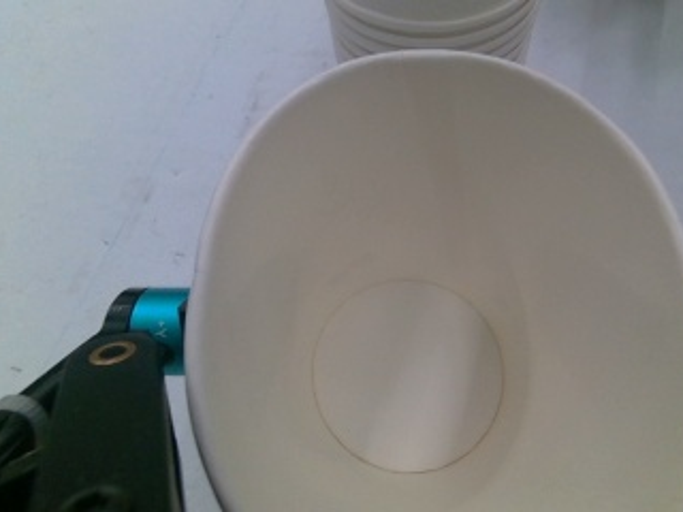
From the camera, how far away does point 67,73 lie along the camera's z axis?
29.2 cm

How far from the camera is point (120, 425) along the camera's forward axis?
0.184 feet

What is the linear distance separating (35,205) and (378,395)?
0.724 feet

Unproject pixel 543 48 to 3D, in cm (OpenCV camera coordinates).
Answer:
(11.5, -11.9, 25.4)

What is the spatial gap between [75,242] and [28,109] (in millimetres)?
105

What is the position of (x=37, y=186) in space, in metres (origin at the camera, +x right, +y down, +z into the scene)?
(-0.159, -0.036, 0.255)

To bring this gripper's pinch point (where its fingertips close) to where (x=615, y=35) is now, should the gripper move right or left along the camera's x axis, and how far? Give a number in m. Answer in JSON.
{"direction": "right", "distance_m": 0.138}

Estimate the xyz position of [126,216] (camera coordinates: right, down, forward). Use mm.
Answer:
(-106, -20, 238)

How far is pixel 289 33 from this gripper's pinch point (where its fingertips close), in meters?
0.230

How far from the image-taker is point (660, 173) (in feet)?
0.687

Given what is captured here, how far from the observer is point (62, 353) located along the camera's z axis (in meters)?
0.210

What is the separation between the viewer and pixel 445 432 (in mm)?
111

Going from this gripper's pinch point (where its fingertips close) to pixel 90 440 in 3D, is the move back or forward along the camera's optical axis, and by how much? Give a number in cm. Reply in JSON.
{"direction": "back", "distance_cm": 5.8}

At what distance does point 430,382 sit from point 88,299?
0.173 m

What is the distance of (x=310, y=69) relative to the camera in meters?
0.269

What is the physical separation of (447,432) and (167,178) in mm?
196

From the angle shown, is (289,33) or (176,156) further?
(289,33)

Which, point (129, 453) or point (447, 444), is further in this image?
point (447, 444)

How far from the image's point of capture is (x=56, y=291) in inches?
8.84

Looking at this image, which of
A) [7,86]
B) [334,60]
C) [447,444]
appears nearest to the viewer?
[447,444]

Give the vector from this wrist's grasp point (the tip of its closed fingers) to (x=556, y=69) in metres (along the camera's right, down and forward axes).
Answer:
(0.099, -0.110, 0.133)

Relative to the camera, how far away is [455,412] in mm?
112

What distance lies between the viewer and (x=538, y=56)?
0.824 ft

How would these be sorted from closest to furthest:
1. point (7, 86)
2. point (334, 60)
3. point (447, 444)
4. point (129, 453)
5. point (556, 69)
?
1. point (129, 453)
2. point (447, 444)
3. point (556, 69)
4. point (334, 60)
5. point (7, 86)

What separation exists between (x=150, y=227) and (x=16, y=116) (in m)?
0.125

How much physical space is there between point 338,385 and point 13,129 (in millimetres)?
264

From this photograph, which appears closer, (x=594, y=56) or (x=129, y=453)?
(x=129, y=453)
